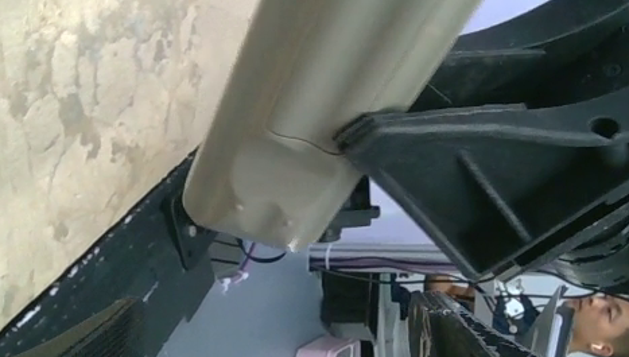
depth of the spot at (387, 43): 14.1 cm
camera-to-spot at (412, 18) distance: 13.6 cm
camera proximity the spot at (26, 344) vs the spot at (481, 187): The spot at (481, 187)
the spot at (521, 143) depth value: 17.4 cm
the spot at (490, 237) depth from viewpoint: 19.5 cm
the spot at (532, 217) z distance from camera: 19.2 cm
